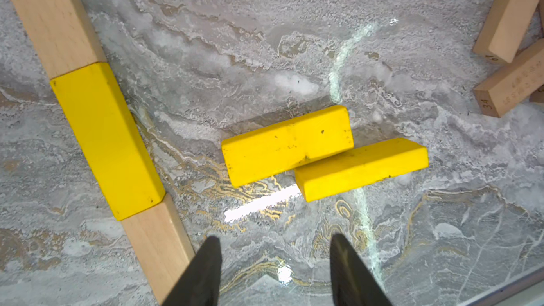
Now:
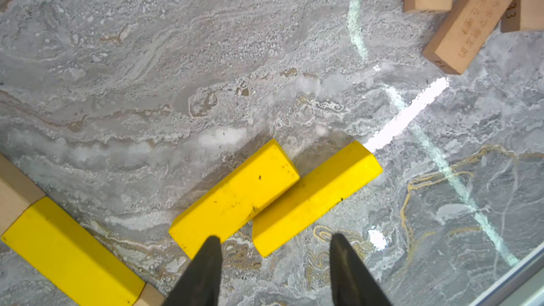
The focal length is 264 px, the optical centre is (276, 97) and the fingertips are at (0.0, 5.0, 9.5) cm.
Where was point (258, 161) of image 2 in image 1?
[325, 117]
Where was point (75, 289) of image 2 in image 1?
[103, 166]
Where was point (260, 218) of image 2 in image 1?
[304, 170]
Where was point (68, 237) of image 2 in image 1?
[120, 112]
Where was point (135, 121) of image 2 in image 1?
[226, 33]
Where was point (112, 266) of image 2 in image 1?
[146, 160]
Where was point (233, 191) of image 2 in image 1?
[295, 133]
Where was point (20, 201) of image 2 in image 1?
[90, 53]
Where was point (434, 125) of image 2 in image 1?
[460, 152]
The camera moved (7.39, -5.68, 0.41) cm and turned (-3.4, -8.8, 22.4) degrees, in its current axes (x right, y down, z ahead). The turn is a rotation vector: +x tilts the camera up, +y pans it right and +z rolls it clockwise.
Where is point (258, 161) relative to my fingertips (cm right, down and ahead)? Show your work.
In image 1: (325, 117)
Lens distortion: small
Without the rotation = (325, 117) rotated by (3.4, 8.8, -22.4) degrees = (369, 73)
Parallax in x = 369 - 258 = 111 px
Pixels from centre = 369 - 276 = 93 px
Depth = (focal length · move right - pixels from centre · move ahead) / parallax = (264 · 7.39 - 93 · 0.41) / 111 = (1950.96 - 38.13) / 111 = 1912.83 / 111 = 17.2 cm
Right of the camera ≈ -1.2 cm
Down from the camera ≈ 3.9 cm
From the fingertips = (right, down, depth) - fingertips = (-1.2, 3.9, 17.2) - (0.0, 5.0, 9.5) = (-1.2, -1.1, 7.7) cm
Is that point where the fingertips would close? no
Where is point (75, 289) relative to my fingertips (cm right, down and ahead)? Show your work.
In image 1: (103, 166)
Lens distortion: small
Without the rotation = (103, 166) rotated by (3.4, 8.8, -22.4) degrees = (189, 193)
Parallax in x = 189 - 75 = 114 px
Pixels from centre = 189 - 276 = -87 px
Depth = (focal length · move right - pixels from centre · move ahead) / parallax = (264 · 7.39 - (-87) · 0.41) / 114 = (1950.96 - (-35.67)) / 114 = 1986.63 / 114 = 17.4 cm
Right of the camera ≈ -13.3 cm
Down from the camera ≈ 11.9 cm
From the fingertips = (right, down, depth) - fingertips = (-13.3, 11.9, 17.4) - (0.0, 5.0, 9.5) = (-13.3, 6.9, 7.9) cm
Is that point where the fingertips would close? no
